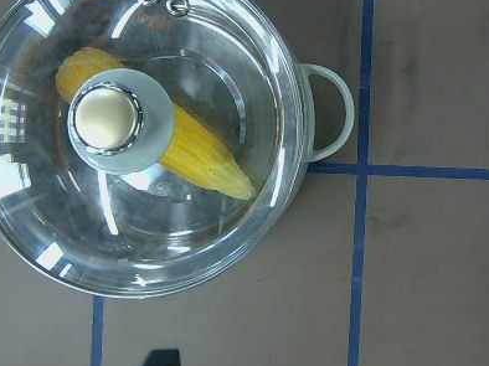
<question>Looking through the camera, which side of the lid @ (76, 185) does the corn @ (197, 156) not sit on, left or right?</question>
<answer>left</answer>
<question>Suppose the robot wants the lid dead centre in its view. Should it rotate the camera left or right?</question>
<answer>left</answer>
